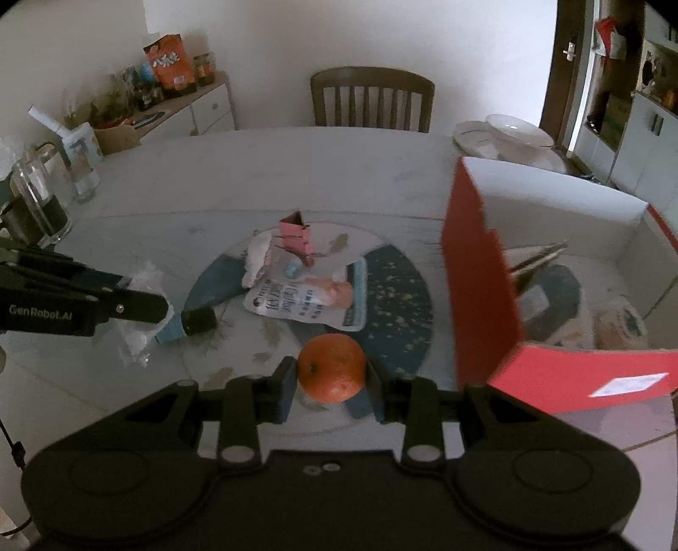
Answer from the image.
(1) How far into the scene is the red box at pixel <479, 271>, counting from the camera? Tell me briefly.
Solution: The camera sees the red box at pixel <479, 271> at a depth of 21.1cm.
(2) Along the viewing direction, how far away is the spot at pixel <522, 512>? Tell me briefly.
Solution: The range from the camera to the spot at pixel <522, 512> is 3.3cm.
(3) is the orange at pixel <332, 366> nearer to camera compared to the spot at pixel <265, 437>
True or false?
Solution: true
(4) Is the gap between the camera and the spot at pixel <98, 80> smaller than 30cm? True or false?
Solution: false
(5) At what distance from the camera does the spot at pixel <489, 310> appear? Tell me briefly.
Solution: The range from the camera to the spot at pixel <489, 310> is 18.4cm.
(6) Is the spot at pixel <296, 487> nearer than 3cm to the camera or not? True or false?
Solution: false
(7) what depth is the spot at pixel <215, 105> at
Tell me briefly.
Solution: The z-distance from the camera to the spot at pixel <215, 105> is 99.7cm.
